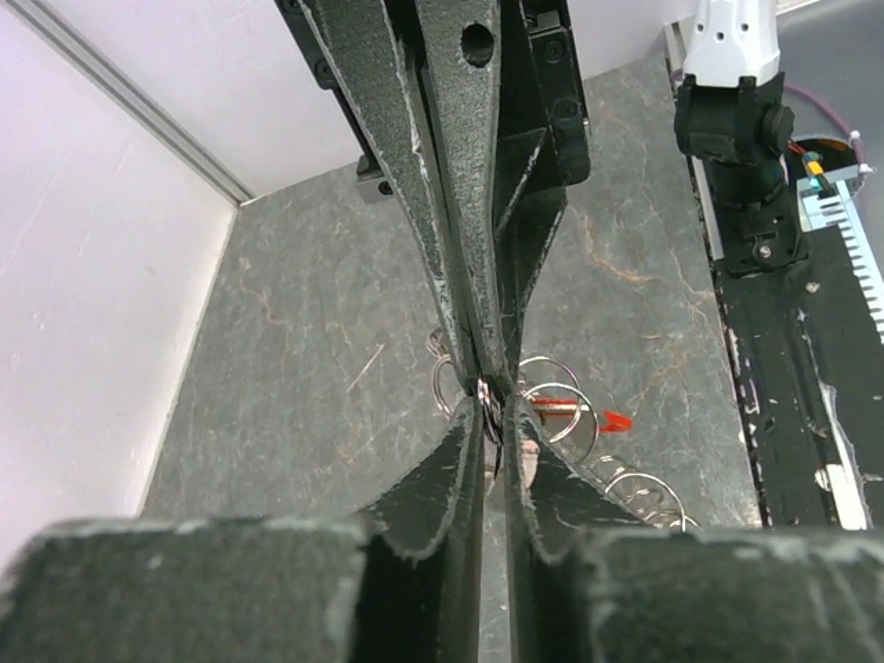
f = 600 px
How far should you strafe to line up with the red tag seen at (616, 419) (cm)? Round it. Right 11cm.
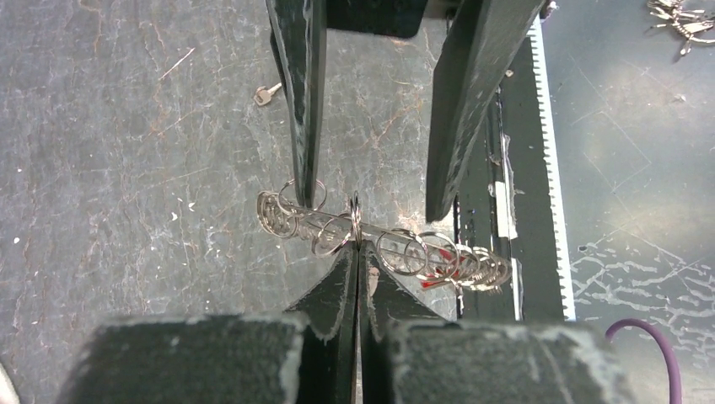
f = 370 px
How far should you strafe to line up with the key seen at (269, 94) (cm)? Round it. Left 12cm.
